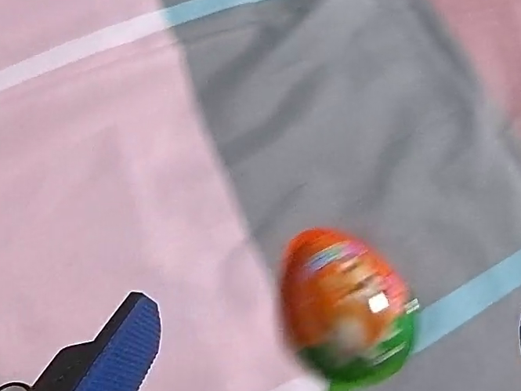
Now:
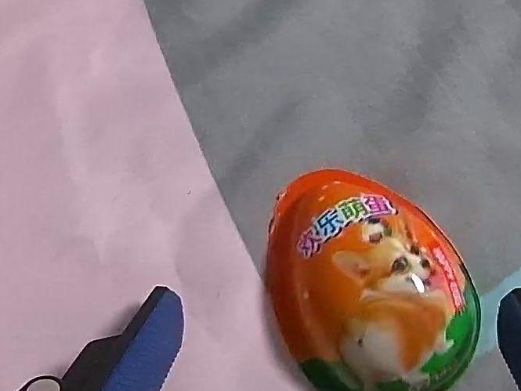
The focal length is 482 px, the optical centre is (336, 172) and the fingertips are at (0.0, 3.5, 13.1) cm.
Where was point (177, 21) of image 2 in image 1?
[218, 123]
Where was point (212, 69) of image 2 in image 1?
[244, 159]
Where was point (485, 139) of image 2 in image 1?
[425, 212]
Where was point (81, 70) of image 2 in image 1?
[149, 151]
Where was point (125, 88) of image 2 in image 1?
[183, 167]
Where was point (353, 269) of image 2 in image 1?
[332, 287]
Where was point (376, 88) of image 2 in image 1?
[353, 177]
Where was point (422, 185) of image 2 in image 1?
[381, 240]
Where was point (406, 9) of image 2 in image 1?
[376, 121]
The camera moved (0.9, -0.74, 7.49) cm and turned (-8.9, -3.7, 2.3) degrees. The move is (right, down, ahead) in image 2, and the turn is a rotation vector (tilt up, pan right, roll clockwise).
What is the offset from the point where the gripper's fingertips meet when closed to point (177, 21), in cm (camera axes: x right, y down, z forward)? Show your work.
In image 1: (218, 123)
Lens distortion: too large to triangulate
Depth ≈ 14.5 cm
Right of the camera ≈ -5.2 cm
Down from the camera ≈ -4.9 cm
Offset = (right, down, depth) − fingertips = (-5.2, -4.9, 14.5) − (0.0, 3.5, 13.1) = (-5.2, -8.4, 1.4) cm
Between the fingers? no
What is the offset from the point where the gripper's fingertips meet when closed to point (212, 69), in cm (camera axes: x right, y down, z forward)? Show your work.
In image 1: (244, 159)
Lens distortion: small
Corrected for the turn = (244, 159) rotated by (8.9, 3.7, -2.3) degrees = (273, 87)
Disparity in x = 273 − 212 = 61 px
Pixels from centre = 273 − 336 = -63 px
Depth = (focal length × move right − pixels from centre × move ahead) / disparity = (482 × 0.9 − (-63) × 7.49) / 61 = (433.8 − (-471.87)) / 61 = 905.67 / 61 = 14.8 cm
Right of the camera ≈ -4.0 cm
Down from the camera ≈ -3.3 cm
Offset = (right, down, depth) − fingertips = (-4.0, -3.3, 14.8) − (0.0, 3.5, 13.1) = (-4.0, -6.8, 1.7) cm
Between the fingers? no
